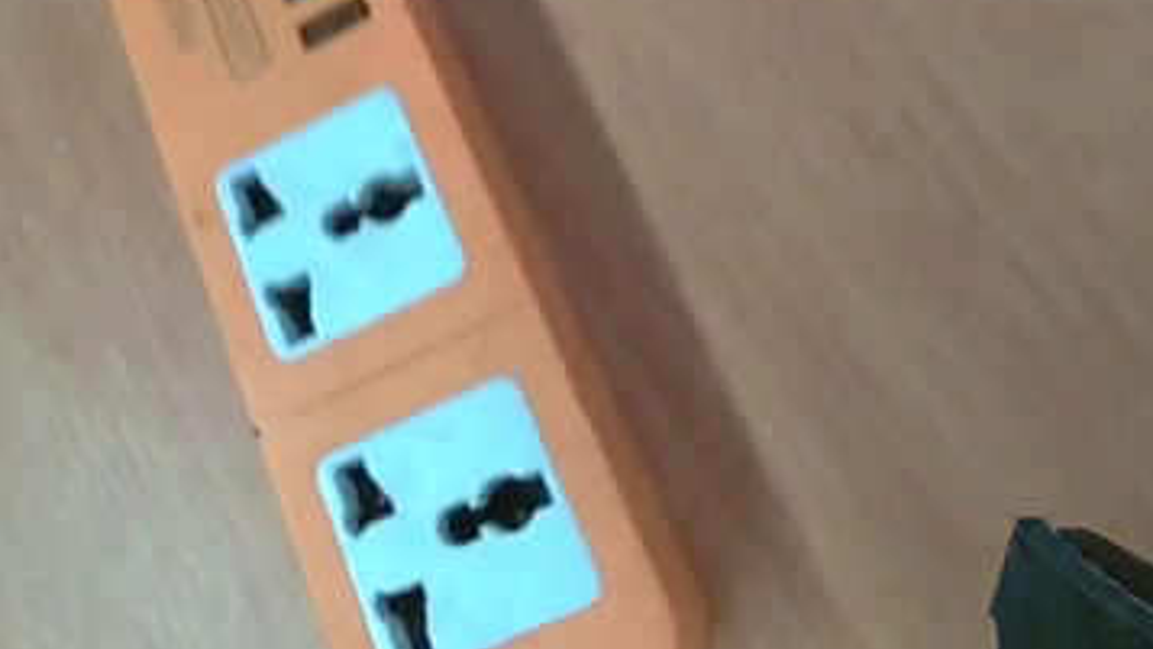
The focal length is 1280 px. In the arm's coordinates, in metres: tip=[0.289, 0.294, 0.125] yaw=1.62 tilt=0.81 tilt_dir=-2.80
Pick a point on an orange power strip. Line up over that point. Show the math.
Orange power strip: at (498, 579)
Spot straight below the gripper: (590, 584)
Error right in the picture ≈ -0.013 m
Error up in the picture ≈ 0.001 m
Picture right, in the arm's axes = (cos(yaw), sin(yaw)) = (cos(1.62), sin(1.62)) = (-0.049, 0.999)
Picture up, in the arm's axes = (-sin(yaw), cos(yaw)) = (-0.999, -0.049)
Move = error right * picture right + error up * picture up = -0.013 * (-0.049, 0.999) + 0.001 * (-0.999, -0.049) = (0.000, -0.013) m
Target = tip + move = (0.289, 0.294) + (0.000, -0.013) = (0.289, 0.281) m
Distance to move = sqrt(0.000^2 + (-0.013)^2) = 0.013 m
Lined up to begin with (within 0.02 m)? 0.013 < 0.02, so yes
